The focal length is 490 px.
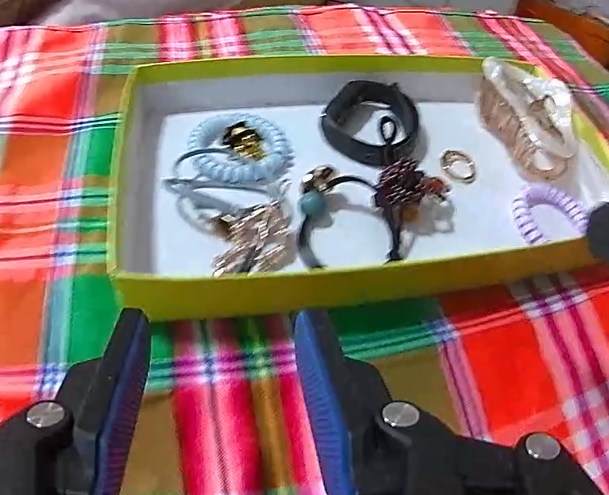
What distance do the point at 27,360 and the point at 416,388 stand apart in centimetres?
15.6

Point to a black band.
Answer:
[371, 126]

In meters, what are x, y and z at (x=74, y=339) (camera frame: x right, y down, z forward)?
(-0.092, 0.039, 0.180)

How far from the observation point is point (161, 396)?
6.75 inches

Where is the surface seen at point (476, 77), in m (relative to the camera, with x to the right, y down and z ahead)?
(0.122, -0.112, 0.307)

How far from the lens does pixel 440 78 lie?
0.303 metres

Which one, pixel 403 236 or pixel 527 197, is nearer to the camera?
pixel 403 236

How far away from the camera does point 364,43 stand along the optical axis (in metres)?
0.345

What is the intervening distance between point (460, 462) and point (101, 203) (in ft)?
0.683

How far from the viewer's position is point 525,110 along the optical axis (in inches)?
10.44

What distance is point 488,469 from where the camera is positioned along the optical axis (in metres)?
0.076

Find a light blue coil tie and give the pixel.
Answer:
(241, 167)

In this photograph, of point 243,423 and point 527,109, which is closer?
point 243,423

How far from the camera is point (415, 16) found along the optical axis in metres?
0.389

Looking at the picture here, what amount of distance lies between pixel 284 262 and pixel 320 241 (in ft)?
0.069

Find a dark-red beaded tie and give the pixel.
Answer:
(406, 194)

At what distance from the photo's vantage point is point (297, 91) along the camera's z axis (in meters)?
0.288

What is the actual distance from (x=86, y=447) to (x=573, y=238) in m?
0.214

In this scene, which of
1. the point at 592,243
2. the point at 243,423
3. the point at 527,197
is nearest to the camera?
the point at 592,243

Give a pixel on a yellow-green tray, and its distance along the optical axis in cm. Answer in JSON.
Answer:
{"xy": [347, 281], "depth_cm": 19.0}

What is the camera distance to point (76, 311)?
0.620 ft
